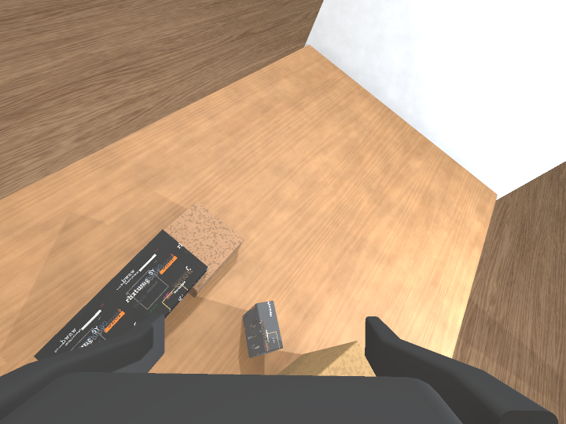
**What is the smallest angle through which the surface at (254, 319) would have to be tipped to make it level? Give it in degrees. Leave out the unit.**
90

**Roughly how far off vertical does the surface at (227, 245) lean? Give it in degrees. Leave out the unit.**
90

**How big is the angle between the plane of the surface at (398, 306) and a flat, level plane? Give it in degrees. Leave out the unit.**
0

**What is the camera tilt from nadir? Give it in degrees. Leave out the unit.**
36

